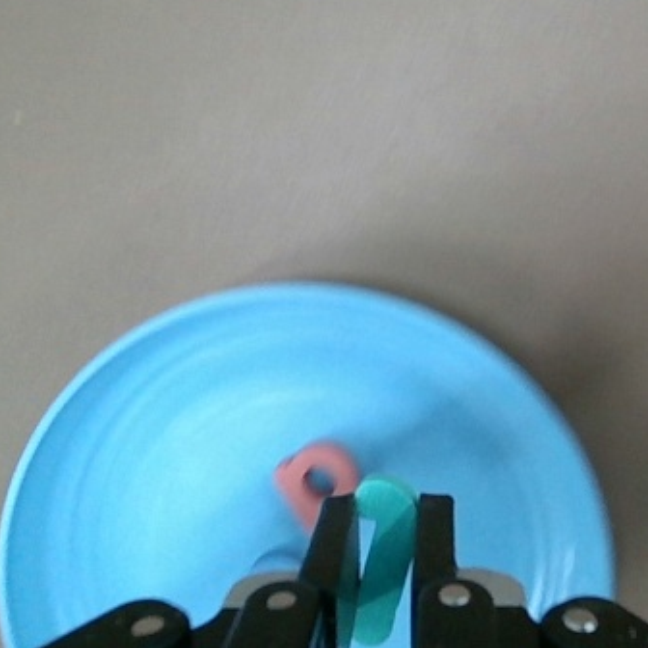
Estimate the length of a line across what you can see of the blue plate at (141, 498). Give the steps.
Real size ≈ 17.9 cm
Edges: (12, 482), (571, 435)
Apparent size = √((571 − 12)² + (482 − 435)²) = 561 px
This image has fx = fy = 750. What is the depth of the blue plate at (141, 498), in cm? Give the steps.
Distance = focal length × real size ÷ apparent size = 750 × 17.9 ÷ 561 = 23.9 cm
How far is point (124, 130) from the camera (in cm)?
25.0
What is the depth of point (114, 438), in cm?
24.9
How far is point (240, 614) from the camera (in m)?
0.114
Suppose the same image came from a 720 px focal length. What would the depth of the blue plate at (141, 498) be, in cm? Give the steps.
Distance = focal length × real size ÷ apparent size = 720 × 17.9 ÷ 561 = 23.0 cm
